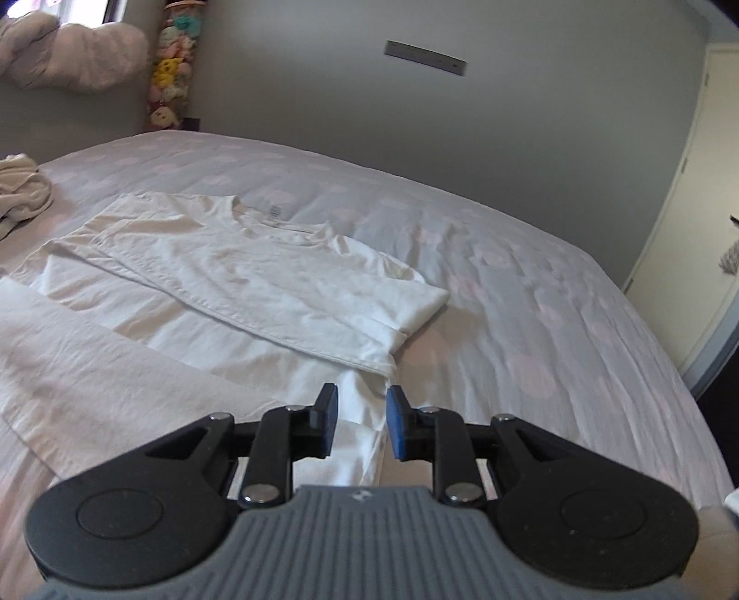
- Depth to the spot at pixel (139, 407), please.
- 21.7 cm
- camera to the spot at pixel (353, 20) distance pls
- 134.4 cm
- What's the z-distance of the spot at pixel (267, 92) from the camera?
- 162.6 cm
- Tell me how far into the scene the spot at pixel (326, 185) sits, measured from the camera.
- 77.6 cm
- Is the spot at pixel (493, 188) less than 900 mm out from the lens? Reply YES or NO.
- NO
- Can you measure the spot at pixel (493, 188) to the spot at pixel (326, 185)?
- 127.1 cm
